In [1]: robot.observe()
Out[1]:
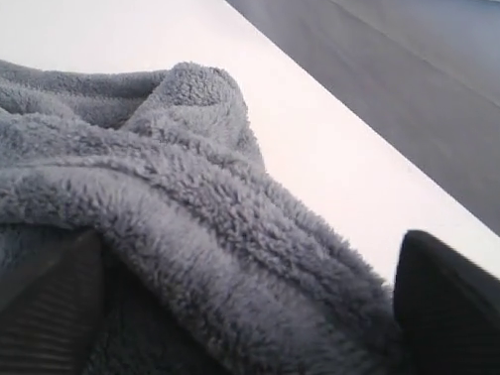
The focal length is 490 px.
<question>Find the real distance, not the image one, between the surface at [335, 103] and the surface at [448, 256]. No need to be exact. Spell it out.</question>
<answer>Twenty-seven centimetres.</answer>
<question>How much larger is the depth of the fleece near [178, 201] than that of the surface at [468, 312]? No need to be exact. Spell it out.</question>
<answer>Five centimetres.</answer>
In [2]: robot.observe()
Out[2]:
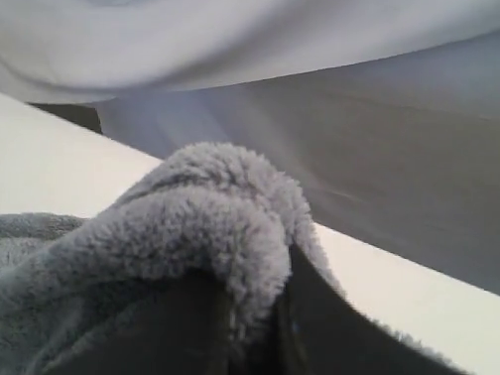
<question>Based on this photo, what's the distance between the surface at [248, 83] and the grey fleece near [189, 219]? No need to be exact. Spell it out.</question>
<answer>Eighty-one centimetres.</answer>
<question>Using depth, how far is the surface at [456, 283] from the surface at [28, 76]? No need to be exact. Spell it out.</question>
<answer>One hundred twenty-four centimetres.</answer>
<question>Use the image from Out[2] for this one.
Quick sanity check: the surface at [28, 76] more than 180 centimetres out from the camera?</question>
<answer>No.</answer>
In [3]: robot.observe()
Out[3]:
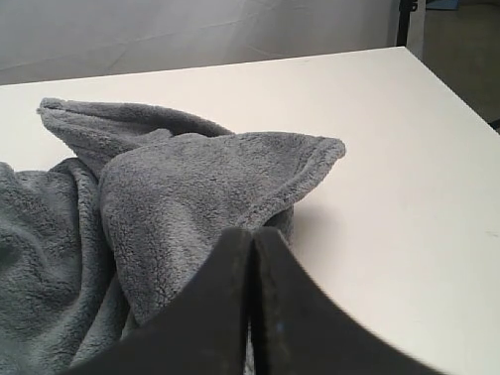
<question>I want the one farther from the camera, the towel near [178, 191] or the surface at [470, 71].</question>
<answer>The surface at [470, 71].</answer>
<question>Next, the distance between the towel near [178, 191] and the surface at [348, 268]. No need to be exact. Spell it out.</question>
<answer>Fourteen centimetres.</answer>
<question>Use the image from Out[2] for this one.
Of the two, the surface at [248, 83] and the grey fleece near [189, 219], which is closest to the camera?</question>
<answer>The grey fleece near [189, 219].</answer>
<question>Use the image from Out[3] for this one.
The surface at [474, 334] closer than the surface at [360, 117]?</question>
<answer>Yes.</answer>
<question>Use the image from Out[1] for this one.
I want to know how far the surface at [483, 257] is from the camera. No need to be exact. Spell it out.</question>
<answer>Thirty centimetres.</answer>
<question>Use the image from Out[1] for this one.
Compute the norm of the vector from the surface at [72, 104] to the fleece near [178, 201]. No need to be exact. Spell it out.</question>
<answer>Eighteen centimetres.</answer>
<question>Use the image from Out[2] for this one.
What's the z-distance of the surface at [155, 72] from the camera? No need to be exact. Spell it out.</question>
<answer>Ninety-seven centimetres.</answer>
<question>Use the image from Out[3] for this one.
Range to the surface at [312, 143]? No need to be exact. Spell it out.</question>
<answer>Thirty-six centimetres.</answer>
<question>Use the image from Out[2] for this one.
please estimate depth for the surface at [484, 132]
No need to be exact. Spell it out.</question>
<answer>Sixty-nine centimetres.</answer>
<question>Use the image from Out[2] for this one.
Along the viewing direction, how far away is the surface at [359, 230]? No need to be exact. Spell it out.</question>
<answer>Ninety-one centimetres.</answer>
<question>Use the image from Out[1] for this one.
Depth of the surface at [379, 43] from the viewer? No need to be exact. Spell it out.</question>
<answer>Seventy-six centimetres.</answer>
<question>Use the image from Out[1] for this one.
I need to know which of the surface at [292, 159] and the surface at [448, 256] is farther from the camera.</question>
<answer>The surface at [292, 159].</answer>
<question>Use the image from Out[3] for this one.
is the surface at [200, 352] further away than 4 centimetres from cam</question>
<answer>Yes.</answer>
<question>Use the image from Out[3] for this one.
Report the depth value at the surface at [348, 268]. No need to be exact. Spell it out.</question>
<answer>Thirty-six centimetres.</answer>
